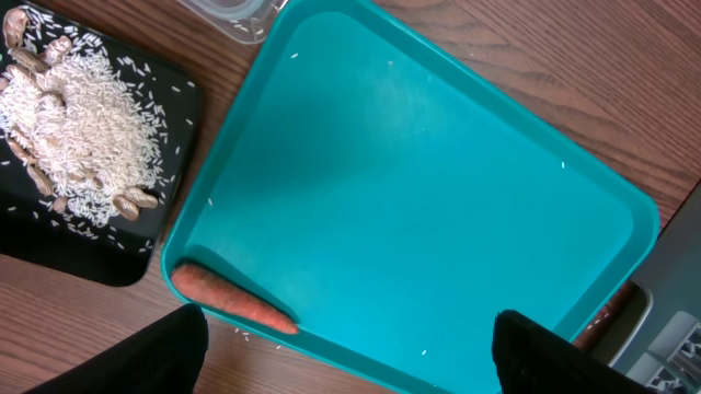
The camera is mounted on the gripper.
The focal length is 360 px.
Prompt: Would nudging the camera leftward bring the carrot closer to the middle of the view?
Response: Yes.

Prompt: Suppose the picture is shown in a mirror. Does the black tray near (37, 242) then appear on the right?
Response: Yes.

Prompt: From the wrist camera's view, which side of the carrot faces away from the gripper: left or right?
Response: Left.

